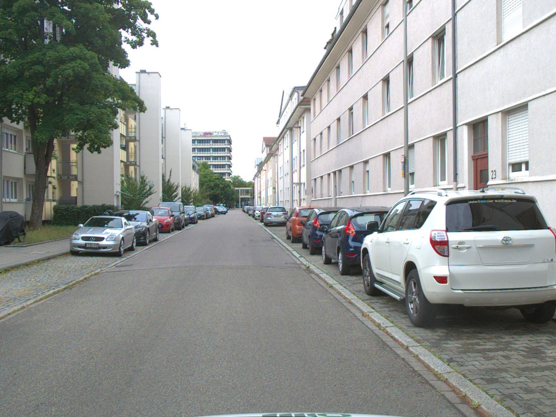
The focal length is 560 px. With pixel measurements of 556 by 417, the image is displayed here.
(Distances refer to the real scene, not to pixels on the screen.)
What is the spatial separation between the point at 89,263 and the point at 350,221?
27.2ft

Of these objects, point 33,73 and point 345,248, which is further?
point 33,73

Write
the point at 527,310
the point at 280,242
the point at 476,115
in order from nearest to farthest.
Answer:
the point at 527,310 < the point at 476,115 < the point at 280,242

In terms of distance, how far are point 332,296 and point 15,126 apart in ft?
93.6

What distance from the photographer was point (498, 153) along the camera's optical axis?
43.3 ft

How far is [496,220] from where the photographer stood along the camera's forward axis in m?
7.13

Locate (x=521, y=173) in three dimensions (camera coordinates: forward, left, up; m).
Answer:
(12.54, -5.44, 0.75)

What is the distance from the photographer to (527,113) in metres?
12.1

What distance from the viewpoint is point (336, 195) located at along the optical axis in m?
36.1

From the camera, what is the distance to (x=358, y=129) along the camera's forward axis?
28.5 m

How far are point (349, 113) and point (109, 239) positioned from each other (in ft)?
53.5

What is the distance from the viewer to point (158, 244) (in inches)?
960

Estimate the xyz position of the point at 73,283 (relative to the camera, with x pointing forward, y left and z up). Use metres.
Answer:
(12.20, 4.43, -1.56)

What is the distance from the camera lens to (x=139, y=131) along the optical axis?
64.7 meters

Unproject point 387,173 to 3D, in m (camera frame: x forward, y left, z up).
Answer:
(23.64, -4.61, 1.39)

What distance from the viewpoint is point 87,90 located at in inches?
1196

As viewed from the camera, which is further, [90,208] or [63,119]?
[90,208]

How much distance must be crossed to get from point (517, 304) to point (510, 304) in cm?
18

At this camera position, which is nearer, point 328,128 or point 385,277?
point 385,277

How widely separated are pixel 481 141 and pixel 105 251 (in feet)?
40.2

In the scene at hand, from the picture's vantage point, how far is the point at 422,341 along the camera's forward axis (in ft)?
21.1

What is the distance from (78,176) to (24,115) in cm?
1129

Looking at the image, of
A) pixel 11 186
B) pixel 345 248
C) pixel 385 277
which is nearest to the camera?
pixel 385 277
